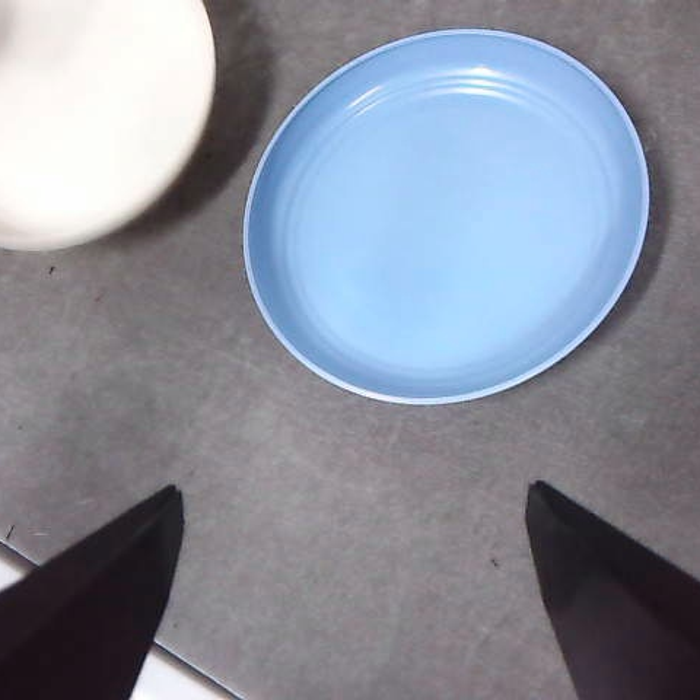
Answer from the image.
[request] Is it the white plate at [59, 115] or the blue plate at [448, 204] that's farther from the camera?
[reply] The white plate is more distant.
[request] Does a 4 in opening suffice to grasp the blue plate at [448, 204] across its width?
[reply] no
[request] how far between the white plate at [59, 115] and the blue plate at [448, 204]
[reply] Close to 11 in.
